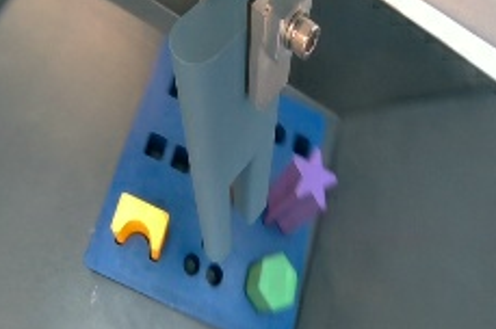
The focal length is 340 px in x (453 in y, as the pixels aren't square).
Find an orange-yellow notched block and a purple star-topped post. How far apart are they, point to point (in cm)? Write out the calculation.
Orange-yellow notched block: at (133, 215), depth: about 32.2 cm
Purple star-topped post: at (297, 195), depth: about 30.6 cm
Difference across the image: about 15.4 cm
Depth difference = 32.2 - 30.6 = 1.6 cm
Distance = sqrt(difference across the image^2 + depth difference^2) = sqrt(15.4^2 + 1.6^2) = 15.5 cm
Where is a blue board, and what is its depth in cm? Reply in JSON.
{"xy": [154, 167], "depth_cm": 39.0}
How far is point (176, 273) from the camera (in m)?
0.36
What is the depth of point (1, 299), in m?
0.37
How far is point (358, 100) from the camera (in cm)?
48.9
